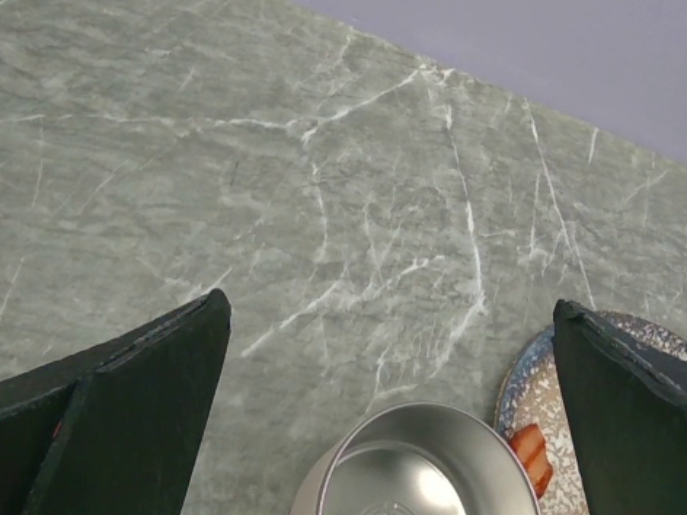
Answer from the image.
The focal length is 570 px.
Suppose the plate at (531, 397) gets nudged to the right in the picture; would it end up more centred?
no
Would you need to add to the plate at (531, 397)'s x-coordinate to reach the centre's x?
no
